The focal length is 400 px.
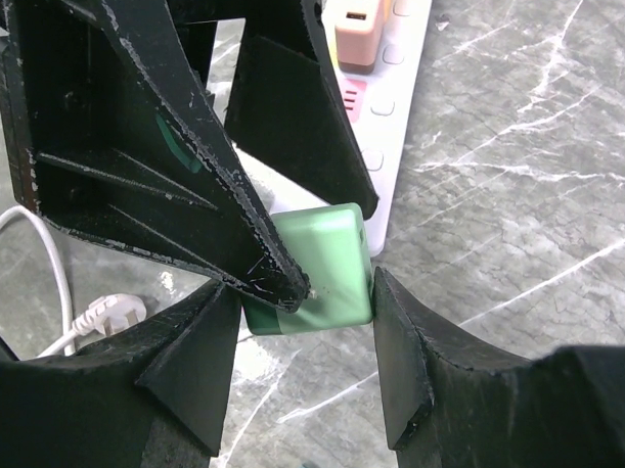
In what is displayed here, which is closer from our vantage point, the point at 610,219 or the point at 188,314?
the point at 188,314

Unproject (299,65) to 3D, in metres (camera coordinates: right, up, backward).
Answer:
(-0.005, 0.063, -0.150)

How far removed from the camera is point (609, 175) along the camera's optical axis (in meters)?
0.275

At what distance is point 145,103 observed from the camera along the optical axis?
0.333 feet

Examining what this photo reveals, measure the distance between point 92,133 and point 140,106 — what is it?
0.073ft

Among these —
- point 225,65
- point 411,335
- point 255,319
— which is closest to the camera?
point 411,335

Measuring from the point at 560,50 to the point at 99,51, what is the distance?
1.085 feet

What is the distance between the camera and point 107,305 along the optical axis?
0.278m

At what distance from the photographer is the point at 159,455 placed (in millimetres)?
79

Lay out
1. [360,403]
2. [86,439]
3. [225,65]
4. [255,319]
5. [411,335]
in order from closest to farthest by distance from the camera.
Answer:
[86,439]
[411,335]
[255,319]
[360,403]
[225,65]

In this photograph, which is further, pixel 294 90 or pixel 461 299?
pixel 461 299

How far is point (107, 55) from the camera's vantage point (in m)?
0.099

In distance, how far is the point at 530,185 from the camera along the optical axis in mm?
281

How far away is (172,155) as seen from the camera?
4.19 inches

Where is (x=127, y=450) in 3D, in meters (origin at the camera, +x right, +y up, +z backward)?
(-0.031, -0.037, -0.069)

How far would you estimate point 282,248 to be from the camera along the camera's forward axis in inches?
4.46

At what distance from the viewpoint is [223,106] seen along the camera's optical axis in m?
0.331

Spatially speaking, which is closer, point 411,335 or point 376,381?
point 411,335

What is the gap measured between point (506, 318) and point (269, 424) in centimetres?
17.3

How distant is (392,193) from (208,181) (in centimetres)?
17.9

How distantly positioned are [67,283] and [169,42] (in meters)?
0.283

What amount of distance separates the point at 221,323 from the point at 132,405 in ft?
0.169

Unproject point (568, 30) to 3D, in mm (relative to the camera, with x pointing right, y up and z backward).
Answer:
(200, 159, -304)
